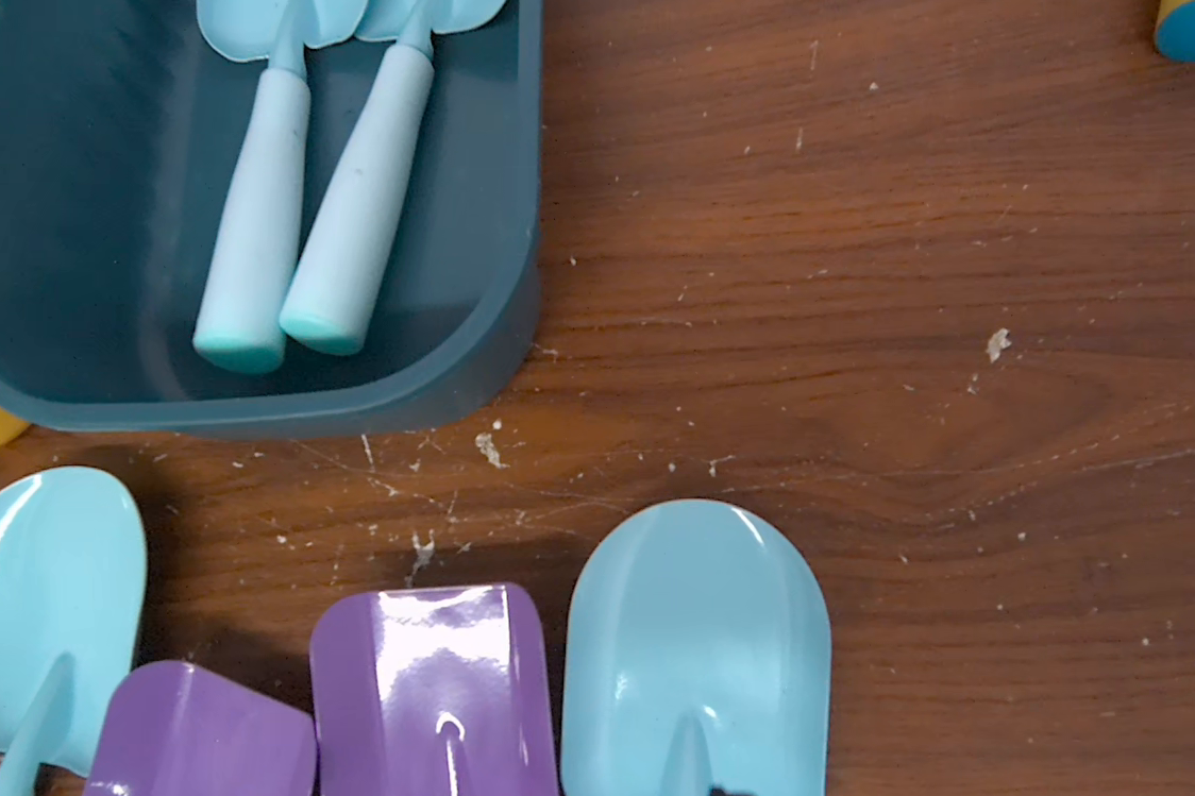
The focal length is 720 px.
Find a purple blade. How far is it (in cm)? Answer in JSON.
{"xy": [426, 663], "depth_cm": 20.7}
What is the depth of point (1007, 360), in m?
0.224
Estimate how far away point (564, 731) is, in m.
0.205
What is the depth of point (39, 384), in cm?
19.9
